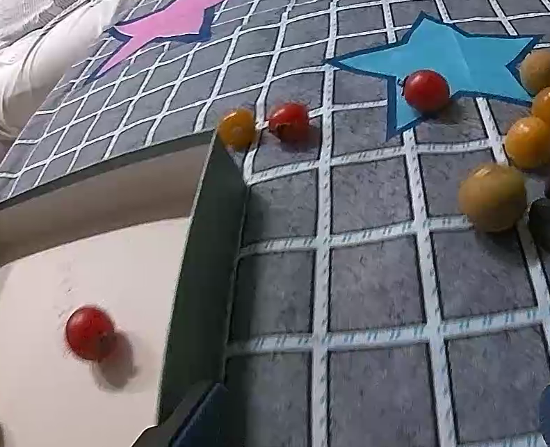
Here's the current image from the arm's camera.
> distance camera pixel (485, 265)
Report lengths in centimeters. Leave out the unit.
13.7
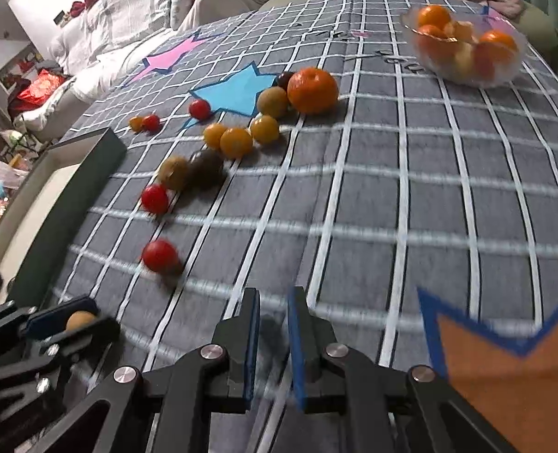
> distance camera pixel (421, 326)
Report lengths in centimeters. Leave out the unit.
10.8
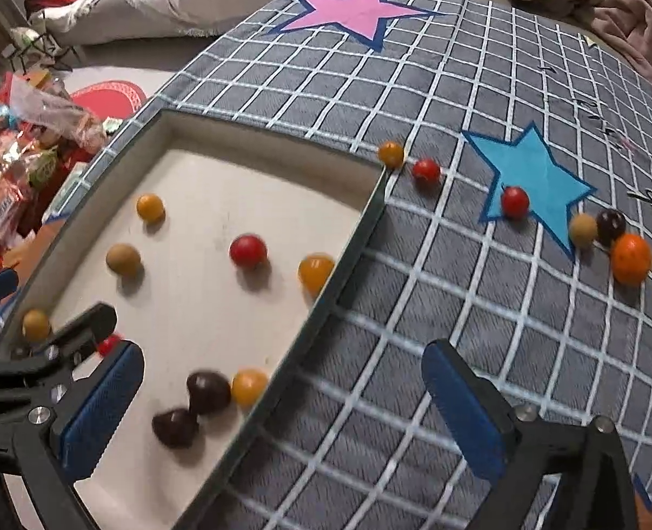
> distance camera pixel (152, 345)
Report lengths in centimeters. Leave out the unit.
19.3
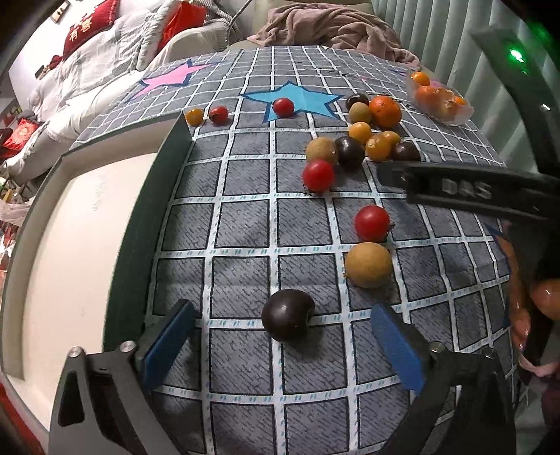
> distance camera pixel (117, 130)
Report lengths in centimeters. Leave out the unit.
15.9
